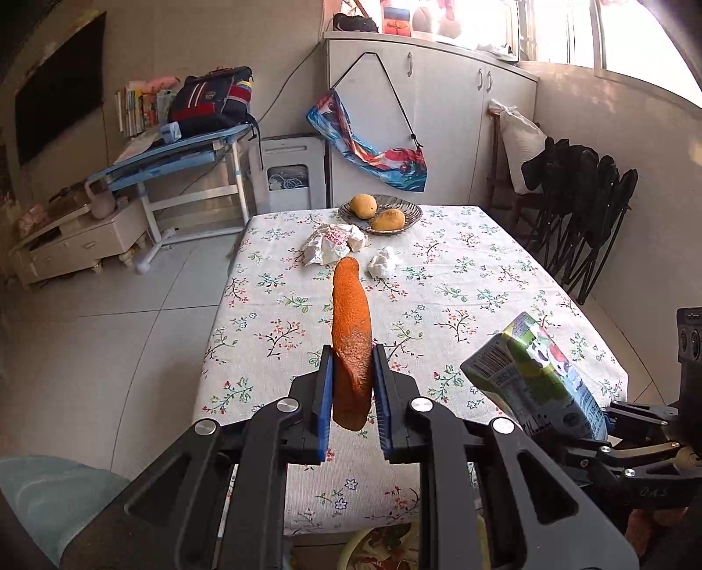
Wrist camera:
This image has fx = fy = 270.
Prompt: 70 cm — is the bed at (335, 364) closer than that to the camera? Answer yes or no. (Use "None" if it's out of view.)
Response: None

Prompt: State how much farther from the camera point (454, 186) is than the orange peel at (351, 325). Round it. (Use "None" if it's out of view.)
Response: 125 cm more distance.

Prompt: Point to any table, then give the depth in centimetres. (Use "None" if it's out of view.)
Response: (461, 272), 37 cm

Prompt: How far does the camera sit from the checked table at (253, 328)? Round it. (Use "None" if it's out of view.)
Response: None

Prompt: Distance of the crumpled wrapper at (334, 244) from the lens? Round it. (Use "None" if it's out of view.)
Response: That's 38 cm.

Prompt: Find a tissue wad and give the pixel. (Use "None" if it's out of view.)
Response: (384, 263)

